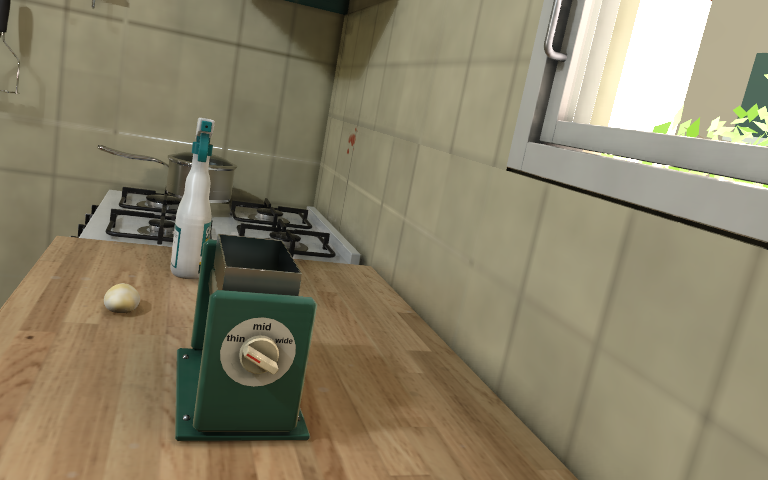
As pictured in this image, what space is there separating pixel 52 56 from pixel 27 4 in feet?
0.445

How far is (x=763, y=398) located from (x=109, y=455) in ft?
1.761

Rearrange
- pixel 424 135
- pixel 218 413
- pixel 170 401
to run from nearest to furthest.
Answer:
pixel 218 413
pixel 170 401
pixel 424 135

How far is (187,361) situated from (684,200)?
0.559 metres

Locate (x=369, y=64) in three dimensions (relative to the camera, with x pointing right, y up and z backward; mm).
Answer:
(-36, 441, -1534)

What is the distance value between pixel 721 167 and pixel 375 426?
0.427 meters

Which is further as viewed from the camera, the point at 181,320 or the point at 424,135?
the point at 424,135

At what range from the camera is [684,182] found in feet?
1.809

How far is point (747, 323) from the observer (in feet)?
1.576

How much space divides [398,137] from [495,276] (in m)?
0.520

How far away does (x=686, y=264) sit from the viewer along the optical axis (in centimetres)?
54.2

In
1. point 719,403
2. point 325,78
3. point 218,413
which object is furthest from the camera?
point 325,78

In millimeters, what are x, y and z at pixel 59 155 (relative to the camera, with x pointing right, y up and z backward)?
(-902, 235, -1698)

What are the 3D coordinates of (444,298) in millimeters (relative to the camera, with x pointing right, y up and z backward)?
(98, -95, -992)

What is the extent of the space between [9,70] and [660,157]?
165.6cm

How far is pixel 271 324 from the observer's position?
1.869ft

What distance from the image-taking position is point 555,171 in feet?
2.423

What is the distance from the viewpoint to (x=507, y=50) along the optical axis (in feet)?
2.901

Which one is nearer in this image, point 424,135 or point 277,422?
point 277,422

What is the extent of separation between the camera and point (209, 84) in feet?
5.806

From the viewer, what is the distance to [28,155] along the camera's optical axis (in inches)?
65.95

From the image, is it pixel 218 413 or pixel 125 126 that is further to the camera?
pixel 125 126

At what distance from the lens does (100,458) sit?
1.736ft
